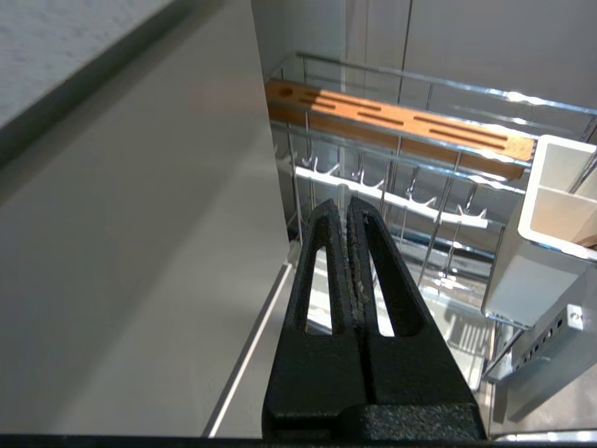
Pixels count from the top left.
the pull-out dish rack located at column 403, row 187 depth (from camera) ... 54.5 cm
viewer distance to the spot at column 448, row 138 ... 47.2 cm
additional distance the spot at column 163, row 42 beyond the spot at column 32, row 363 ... 3.8 cm
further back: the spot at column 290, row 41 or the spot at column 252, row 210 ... The spot at column 290, row 41
